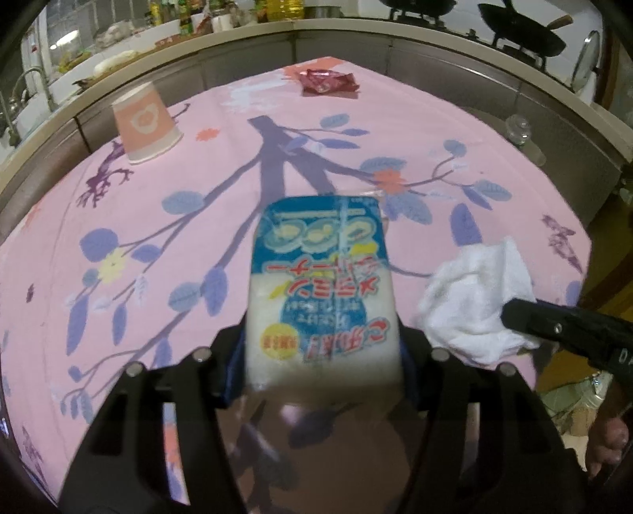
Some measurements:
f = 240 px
Find the distance between the long counter @ (246,51) and the camera. (Unit: cm) Answer: The depth of the long counter @ (246,51) is 56.5 centimeters.
Find the distance between the pink flowered cloth @ (198,166) and the camera. (Unit: cm) Answer: The depth of the pink flowered cloth @ (198,166) is 20.0 centimeters.
Find the distance between the spot at pixel (279,381) and the camera. (Unit: cm) Answer: The depth of the spot at pixel (279,381) is 8.3 centimeters.
Find the distance between the spot at pixel (165,210) and the camera. (Unit: cm) Answer: The depth of the spot at pixel (165,210) is 16.9 centimeters.
Find the distance between the spot at pixel (331,447) and the camera. (Unit: cm) Answer: The depth of the spot at pixel (331,447) is 8.9 centimeters.
Find the distance between the spot at pixel (495,320) and the camera. (Unit: cm) Answer: The depth of the spot at pixel (495,320) is 11.0 centimeters.
What's the straight distance from the spot at pixel (279,381) over to the spot at pixel (323,64)? (Unit: cm) Answer: The distance from the spot at pixel (279,381) to the spot at pixel (323,64) is 53.3 centimeters.
Compute the depth of the spot at pixel (520,243) in camera coordinates. (Unit: cm) Answer: The distance between the lens and the spot at pixel (520,243) is 15.3 centimeters.
